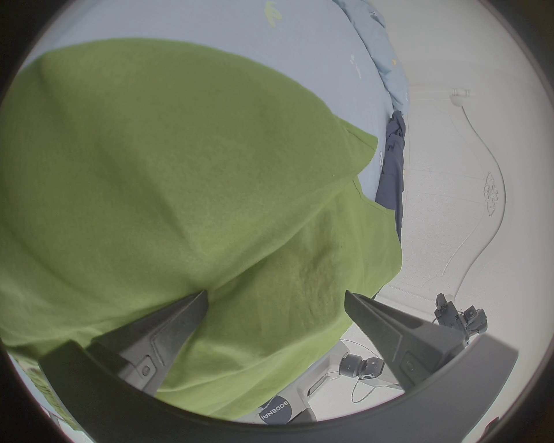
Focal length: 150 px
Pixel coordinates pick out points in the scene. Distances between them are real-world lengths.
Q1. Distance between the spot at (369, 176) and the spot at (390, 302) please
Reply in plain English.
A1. Roughly 79.2 centimetres in a straight line.

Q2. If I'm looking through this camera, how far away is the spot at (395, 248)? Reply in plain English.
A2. I'd estimate 24.2 centimetres.

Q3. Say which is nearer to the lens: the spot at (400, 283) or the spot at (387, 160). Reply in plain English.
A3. It looks like the spot at (387, 160) is nearer.

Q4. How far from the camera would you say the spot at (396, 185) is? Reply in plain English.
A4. The camera is 29.7 centimetres from the spot at (396, 185).

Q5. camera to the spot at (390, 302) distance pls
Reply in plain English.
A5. Roughly 64.1 centimetres.

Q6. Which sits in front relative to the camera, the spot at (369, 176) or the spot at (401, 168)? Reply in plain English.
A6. Looks like the spot at (369, 176).

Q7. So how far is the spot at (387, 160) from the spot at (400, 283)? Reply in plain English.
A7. I'd say 69.1 centimetres.

